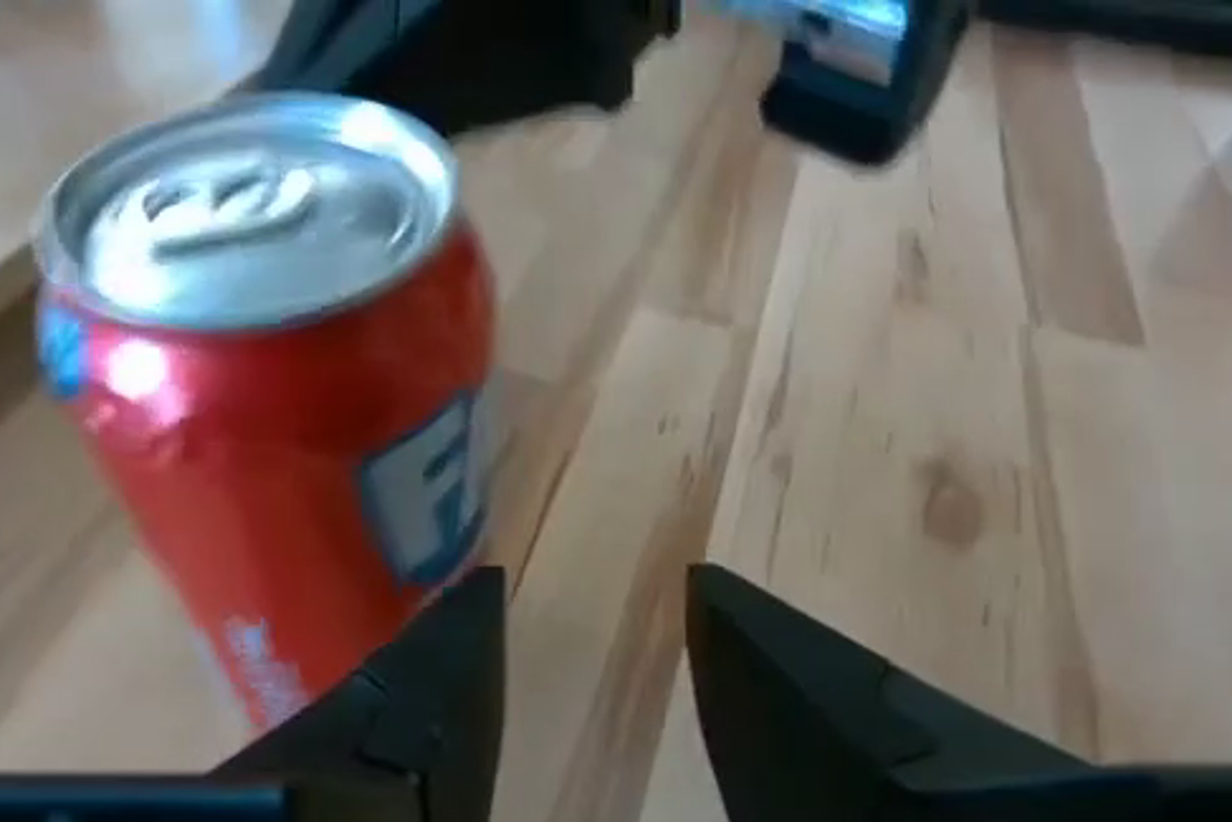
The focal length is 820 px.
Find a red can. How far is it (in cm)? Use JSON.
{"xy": [266, 302], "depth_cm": 9.2}
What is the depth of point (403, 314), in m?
0.096
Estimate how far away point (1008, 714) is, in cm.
19.5
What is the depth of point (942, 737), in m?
0.062
